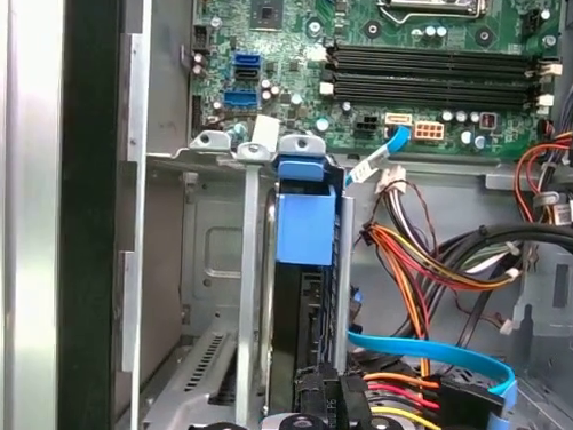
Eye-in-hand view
Question: Of the metal drive cage at x=198, y=284 and point x=327, y=329, which one is farther from the camera?
A. the metal drive cage at x=198, y=284
B. point x=327, y=329
Answer: A

Question: How far does the camera sit from point x=189, y=109?
A. 310 millimeters
B. 674 millimeters
C. 1468 millimeters
D. 142 millimeters
Answer: A

Question: Does the disk at x=297, y=318 appear deeper in the image than point x=326, y=119?
A. No
B. Yes
Answer: A

Question: how far the disk at x=297, y=318 from the metal drive cage at x=198, y=284
A. 335 millimeters
B. 167 millimeters
Answer: B

Question: Compute the norm of the vector from point x=374, y=189 to the motherboard at x=434, y=44.
A. 199 millimeters
B. 105 millimeters
Answer: B

Question: Estimate the camera's range to point x=374, y=189.
A. 1211 millimeters
B. 317 millimeters
C. 619 millimeters
Answer: B

